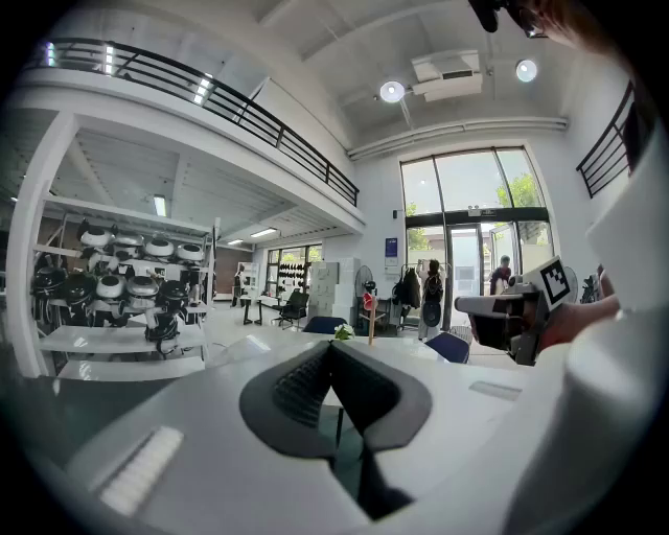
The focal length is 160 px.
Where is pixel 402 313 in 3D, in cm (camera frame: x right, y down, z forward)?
(162.2, 109.8, 321.5)

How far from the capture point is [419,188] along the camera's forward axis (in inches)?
142.54

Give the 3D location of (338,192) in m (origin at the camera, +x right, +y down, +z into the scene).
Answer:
(0.178, -1.475, 3.071)

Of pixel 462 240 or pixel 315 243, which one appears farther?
pixel 315 243

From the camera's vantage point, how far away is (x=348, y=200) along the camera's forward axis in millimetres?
4030

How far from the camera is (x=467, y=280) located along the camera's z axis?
9.373 ft

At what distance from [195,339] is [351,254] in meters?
3.781

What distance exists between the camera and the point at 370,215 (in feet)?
13.476

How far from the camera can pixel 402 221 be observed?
360.8 centimetres

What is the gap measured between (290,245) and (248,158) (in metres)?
4.180

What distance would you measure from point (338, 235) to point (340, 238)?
0.136 m

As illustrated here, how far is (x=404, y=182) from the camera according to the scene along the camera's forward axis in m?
3.883

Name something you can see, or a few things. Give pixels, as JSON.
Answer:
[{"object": "tall windows", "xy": [476, 226]}]

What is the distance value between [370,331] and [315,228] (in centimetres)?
434.5

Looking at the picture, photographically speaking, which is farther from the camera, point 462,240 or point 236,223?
point 236,223

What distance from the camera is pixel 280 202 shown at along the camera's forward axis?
3.078 m

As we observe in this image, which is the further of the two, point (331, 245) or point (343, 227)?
point (331, 245)

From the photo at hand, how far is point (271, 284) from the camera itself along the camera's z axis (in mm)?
5861
